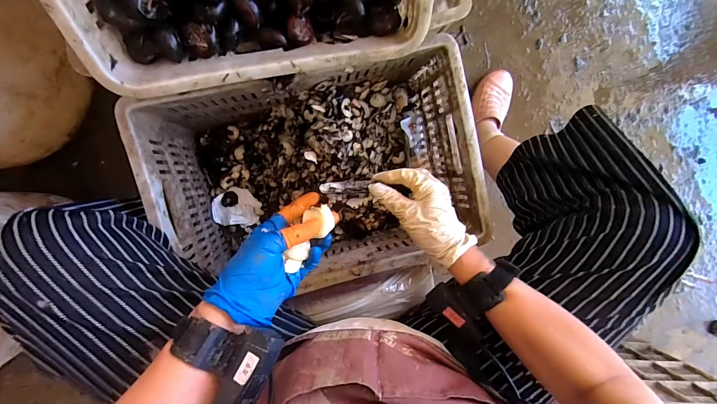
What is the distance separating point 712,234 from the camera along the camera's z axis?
88.6 cm

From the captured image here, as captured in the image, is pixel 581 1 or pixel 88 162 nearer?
pixel 88 162

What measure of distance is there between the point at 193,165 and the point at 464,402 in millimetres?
564

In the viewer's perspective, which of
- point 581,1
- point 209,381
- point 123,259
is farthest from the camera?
point 581,1

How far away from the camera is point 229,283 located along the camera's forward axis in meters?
0.31

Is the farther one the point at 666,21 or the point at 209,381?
the point at 666,21

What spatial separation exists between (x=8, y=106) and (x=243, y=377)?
52.5 centimetres

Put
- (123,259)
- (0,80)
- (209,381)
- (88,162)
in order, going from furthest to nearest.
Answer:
1. (88,162)
2. (0,80)
3. (123,259)
4. (209,381)

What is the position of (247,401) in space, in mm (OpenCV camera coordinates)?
(-92, 166, 278)

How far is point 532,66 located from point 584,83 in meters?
0.14

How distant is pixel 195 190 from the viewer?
0.59 m

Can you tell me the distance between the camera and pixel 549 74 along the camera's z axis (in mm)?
783

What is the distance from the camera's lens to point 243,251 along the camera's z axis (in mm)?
323

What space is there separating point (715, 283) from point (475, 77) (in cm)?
84.5

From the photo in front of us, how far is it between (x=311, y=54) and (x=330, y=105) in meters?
0.17

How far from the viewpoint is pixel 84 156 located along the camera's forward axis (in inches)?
26.16

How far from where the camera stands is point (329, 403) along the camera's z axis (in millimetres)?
308

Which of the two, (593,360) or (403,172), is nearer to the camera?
(593,360)

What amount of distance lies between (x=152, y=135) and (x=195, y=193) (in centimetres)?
13.2

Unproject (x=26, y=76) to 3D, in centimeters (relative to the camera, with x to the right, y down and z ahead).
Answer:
(-48.0, -18.1, 48.3)

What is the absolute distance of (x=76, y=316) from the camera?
0.31m

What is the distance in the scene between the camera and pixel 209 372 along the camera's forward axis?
0.28m

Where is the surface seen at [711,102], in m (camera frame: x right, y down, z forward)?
(0.927, -0.261, 0.878)
